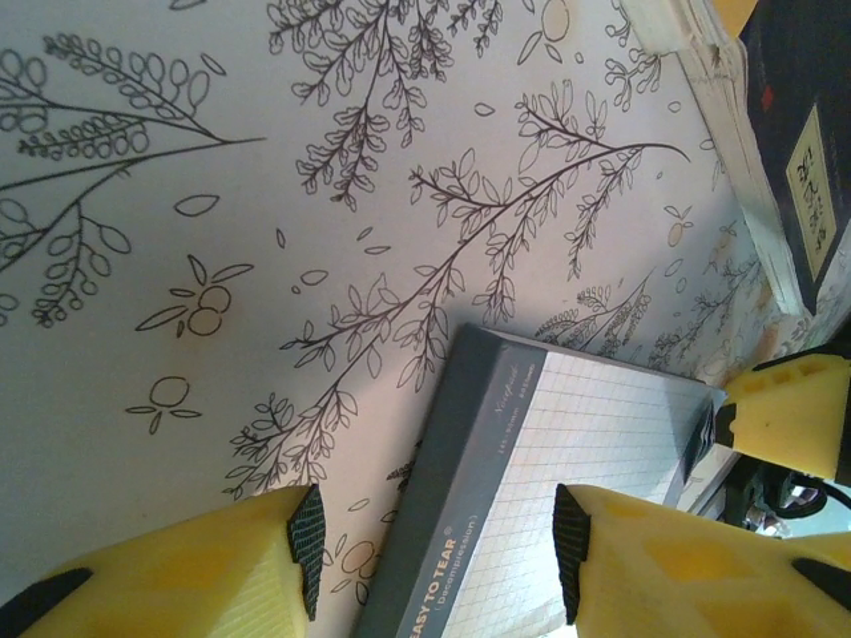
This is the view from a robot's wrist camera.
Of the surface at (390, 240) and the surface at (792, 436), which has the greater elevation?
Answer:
the surface at (792, 436)
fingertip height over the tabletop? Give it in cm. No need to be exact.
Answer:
3 centimeters
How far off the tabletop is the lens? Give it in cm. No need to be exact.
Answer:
8 centimeters
